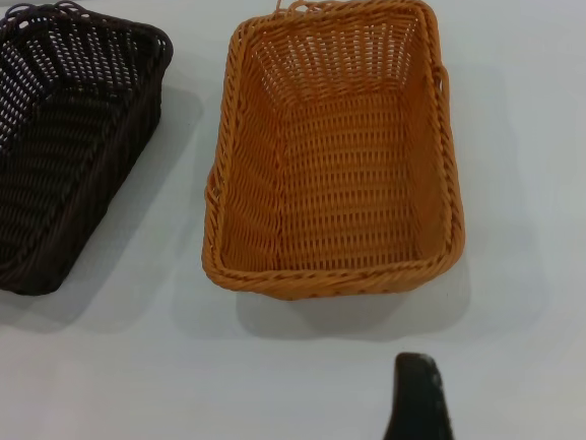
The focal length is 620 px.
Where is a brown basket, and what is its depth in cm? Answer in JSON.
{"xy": [335, 151], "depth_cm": 57.9}
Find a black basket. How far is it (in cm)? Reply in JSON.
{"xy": [72, 131], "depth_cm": 64.1}
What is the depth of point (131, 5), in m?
0.74
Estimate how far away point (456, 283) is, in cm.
50.4
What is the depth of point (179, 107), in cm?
64.7
